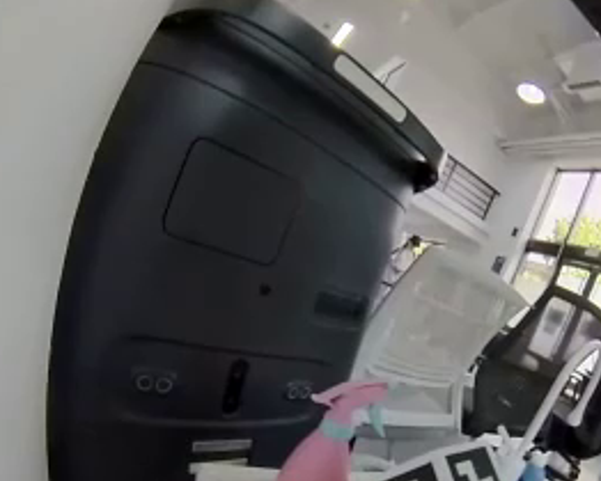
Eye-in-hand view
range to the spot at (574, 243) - 442.3 cm.
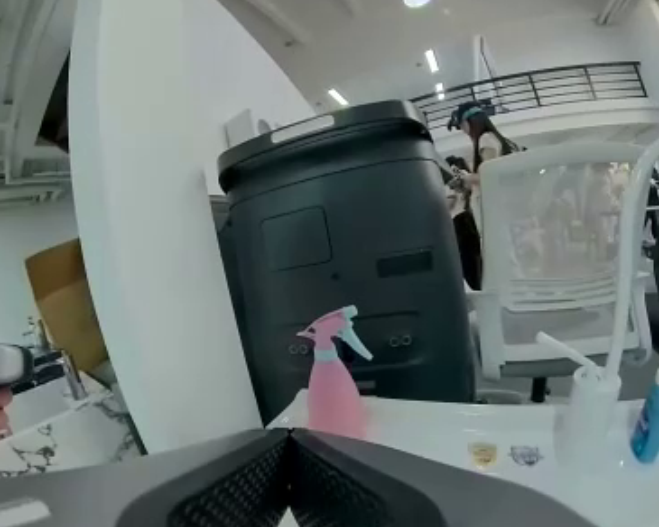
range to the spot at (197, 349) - 49.8 cm.
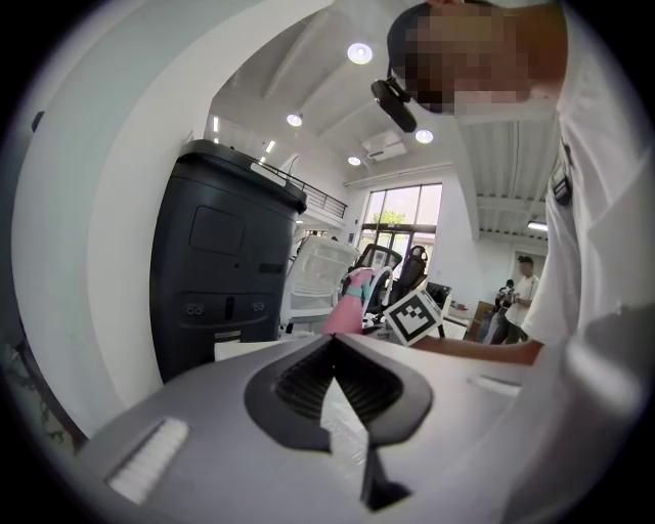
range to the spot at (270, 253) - 56.2 cm.
